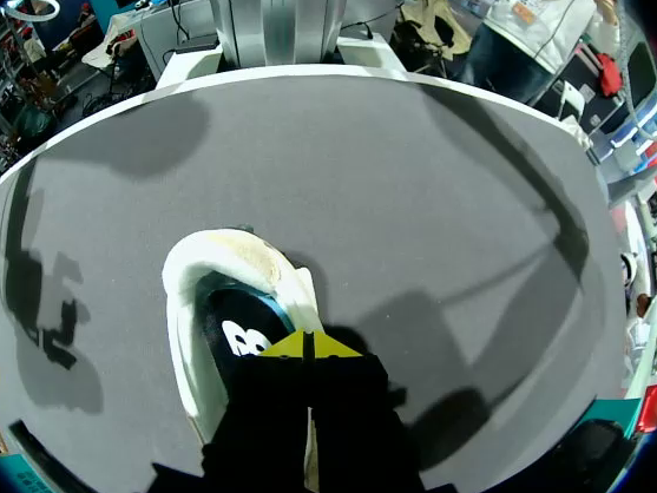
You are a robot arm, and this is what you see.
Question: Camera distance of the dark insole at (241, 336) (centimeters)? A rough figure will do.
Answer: The dark insole at (241, 336) sits about 11 cm away.

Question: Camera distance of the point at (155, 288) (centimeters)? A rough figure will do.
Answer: The point at (155, 288) sits about 18 cm away.

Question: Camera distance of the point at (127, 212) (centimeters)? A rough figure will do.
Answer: The point at (127, 212) sits about 20 cm away.

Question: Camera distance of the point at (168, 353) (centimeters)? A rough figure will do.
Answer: The point at (168, 353) sits about 17 cm away.

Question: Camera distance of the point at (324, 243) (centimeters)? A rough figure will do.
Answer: The point at (324, 243) sits about 21 cm away.

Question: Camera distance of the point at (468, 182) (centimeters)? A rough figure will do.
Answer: The point at (468, 182) sits about 25 cm away.

